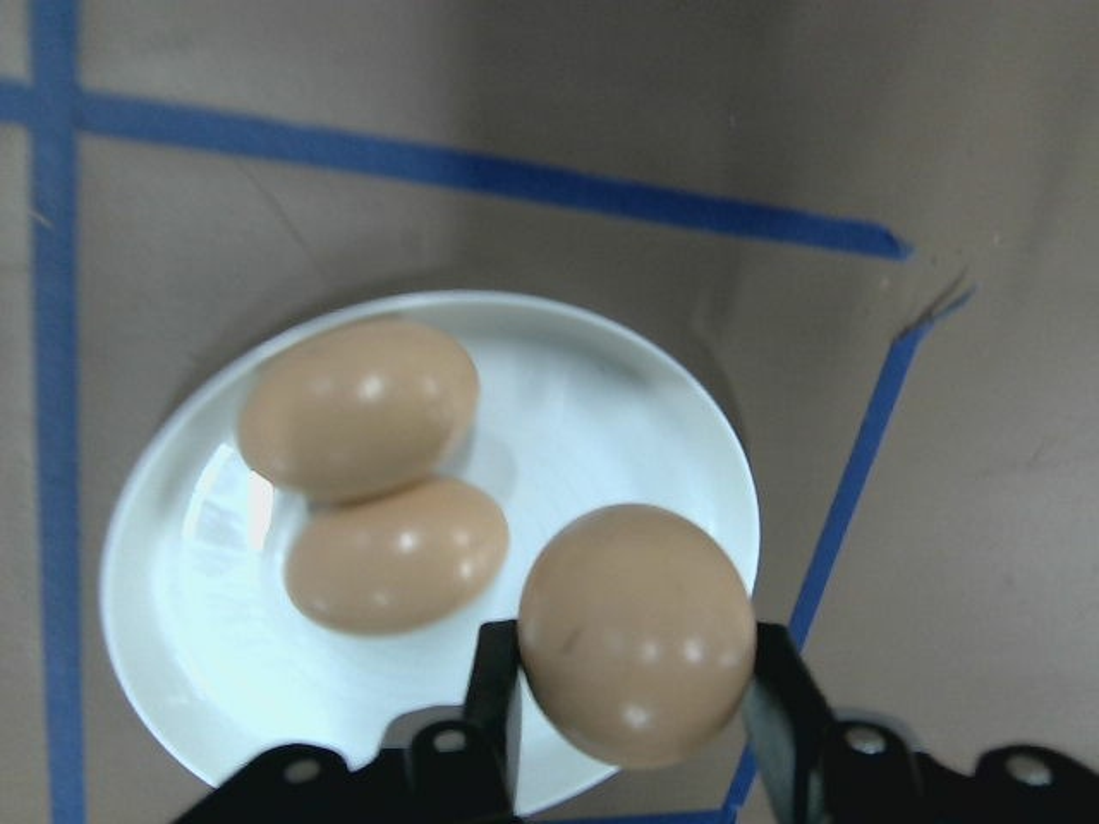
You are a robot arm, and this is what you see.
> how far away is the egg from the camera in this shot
11.6 cm
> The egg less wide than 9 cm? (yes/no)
yes
